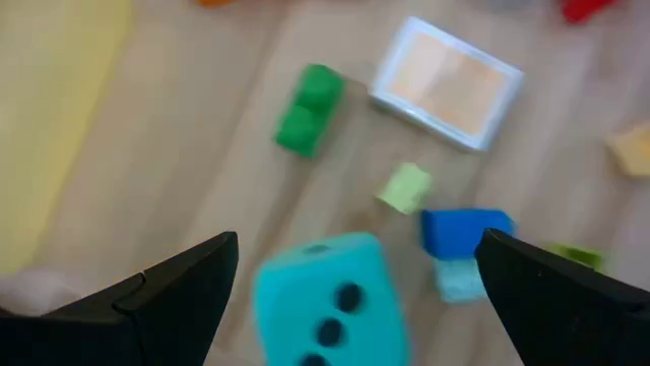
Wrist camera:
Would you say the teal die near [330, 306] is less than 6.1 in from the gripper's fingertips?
Yes.
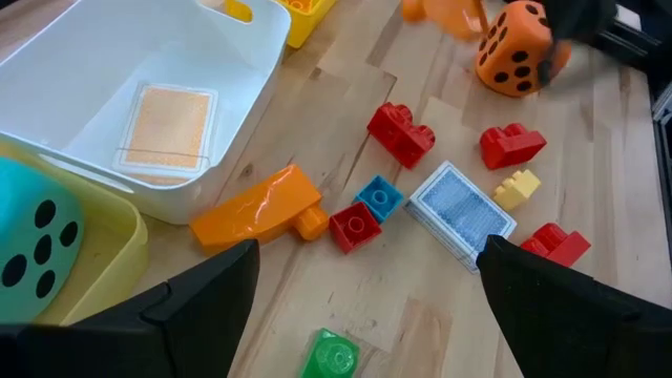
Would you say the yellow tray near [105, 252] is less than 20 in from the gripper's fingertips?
Yes.
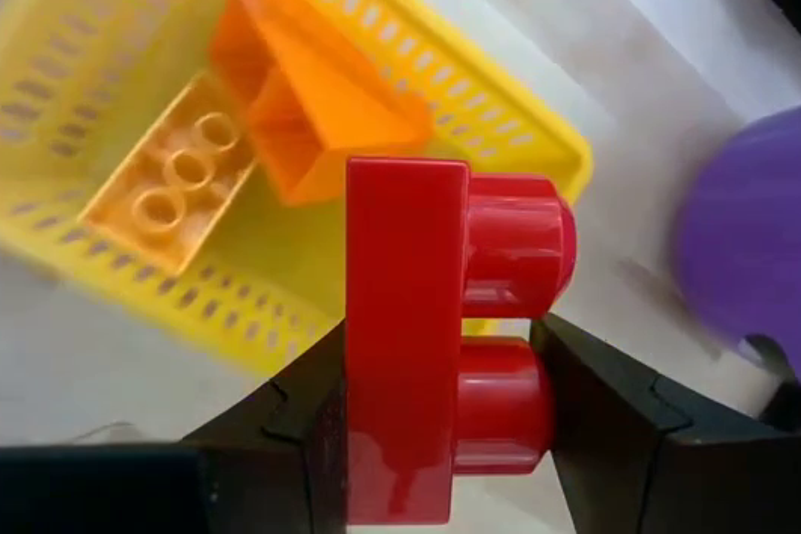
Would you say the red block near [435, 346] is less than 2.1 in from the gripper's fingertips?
Yes.
